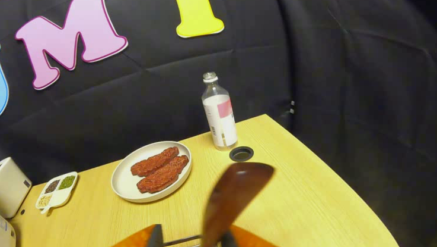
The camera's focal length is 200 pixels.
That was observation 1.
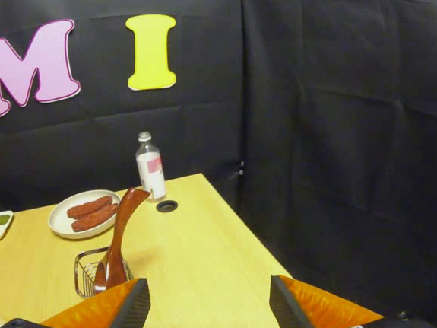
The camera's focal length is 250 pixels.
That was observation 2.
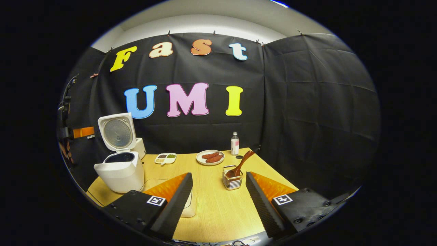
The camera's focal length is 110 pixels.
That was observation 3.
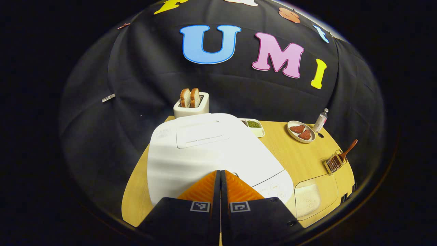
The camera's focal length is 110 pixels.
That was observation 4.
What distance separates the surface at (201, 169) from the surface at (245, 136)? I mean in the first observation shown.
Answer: They're about 16.3 centimeters apart.
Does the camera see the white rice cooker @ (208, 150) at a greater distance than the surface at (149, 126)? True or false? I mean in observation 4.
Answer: false
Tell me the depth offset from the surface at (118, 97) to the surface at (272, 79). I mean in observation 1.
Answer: It's 20.2 centimeters deeper.
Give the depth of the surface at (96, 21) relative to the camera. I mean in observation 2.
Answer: Close to 59.6 centimeters.
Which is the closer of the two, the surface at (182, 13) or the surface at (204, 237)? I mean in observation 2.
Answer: Closer: the surface at (204, 237)
